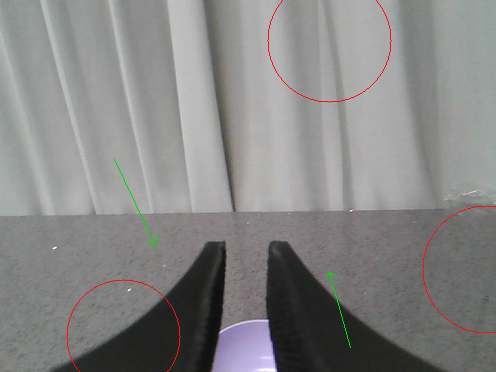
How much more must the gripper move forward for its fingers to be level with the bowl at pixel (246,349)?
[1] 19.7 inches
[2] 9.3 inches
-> 2
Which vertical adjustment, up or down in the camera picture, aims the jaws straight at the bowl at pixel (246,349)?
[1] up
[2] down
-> 2
